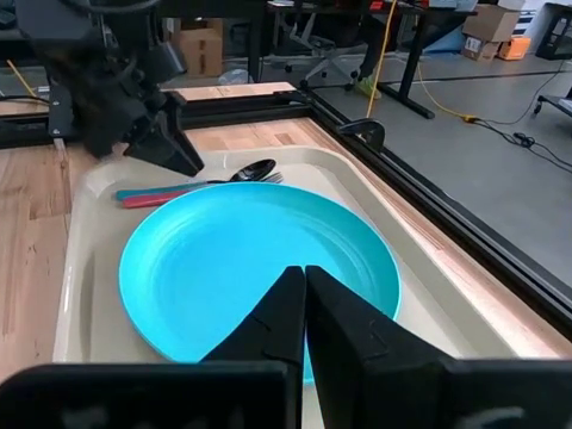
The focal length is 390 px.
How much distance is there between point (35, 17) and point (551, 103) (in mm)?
3890

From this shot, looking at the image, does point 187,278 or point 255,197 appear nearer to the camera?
point 187,278

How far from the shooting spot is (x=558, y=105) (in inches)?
125.60

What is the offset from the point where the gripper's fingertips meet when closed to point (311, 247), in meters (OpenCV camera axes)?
(0.020, 0.016, 0.303)

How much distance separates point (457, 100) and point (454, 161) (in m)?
1.18

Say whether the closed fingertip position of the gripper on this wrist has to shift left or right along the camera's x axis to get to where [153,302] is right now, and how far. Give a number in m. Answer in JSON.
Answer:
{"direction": "left", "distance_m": 0.119}

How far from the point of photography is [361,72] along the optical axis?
314.7 cm

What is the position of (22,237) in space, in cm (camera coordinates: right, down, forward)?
(-27.4, 2.4, 38.7)

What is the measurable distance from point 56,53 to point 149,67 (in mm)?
81

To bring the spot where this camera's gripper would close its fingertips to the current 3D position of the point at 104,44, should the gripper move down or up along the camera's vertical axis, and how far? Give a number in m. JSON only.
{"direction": "up", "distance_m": 0.174}

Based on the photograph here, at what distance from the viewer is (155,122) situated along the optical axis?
39.3cm

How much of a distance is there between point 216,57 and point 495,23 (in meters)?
3.32

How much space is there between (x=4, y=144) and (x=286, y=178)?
393mm

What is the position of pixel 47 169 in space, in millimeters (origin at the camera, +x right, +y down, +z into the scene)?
(-312, -58, 489)

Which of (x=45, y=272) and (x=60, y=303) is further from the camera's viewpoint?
(x=45, y=272)

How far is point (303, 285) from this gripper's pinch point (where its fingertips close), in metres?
0.02

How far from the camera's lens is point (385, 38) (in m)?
2.43

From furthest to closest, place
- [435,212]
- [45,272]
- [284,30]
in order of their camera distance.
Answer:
[284,30] > [435,212] > [45,272]

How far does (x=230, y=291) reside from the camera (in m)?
0.35

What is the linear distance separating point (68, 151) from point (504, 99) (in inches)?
154.06

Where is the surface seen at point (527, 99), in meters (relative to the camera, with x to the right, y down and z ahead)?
(2.229, -1.065, 3.638)

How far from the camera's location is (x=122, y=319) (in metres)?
0.32

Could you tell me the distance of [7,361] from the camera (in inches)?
11.13

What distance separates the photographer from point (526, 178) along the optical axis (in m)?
2.45

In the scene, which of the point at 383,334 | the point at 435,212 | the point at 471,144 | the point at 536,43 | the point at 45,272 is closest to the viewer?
the point at 383,334

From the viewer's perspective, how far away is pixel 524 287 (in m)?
0.40

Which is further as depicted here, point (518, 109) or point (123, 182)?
point (518, 109)
